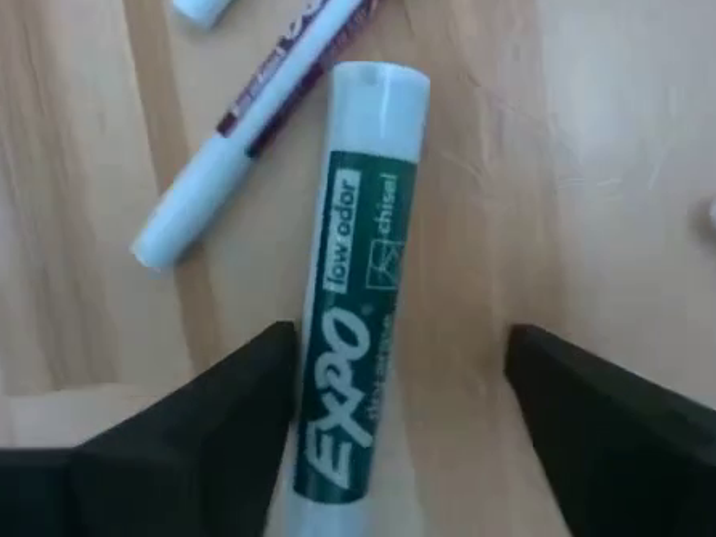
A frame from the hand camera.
Prompt: In the camera image, which side of the fat white-barrelled marker at pixel (353, 298) is the hand on: right or left?
Response: right

Prompt: Are the gripper's fingertips right or left of the slimmer white marker at pixel (265, 111) from this viewpoint?
Response: right

Prompt: In this image, which way should the gripper move vertically to get farther from the slimmer white marker at pixel (265, 111)? Answer up or down.
Response: down

Prompt: To get to the slimmer white marker at pixel (265, 111), what vertical direction in the photo does the fat white-barrelled marker at pixel (353, 298) need to move in?
Response: up

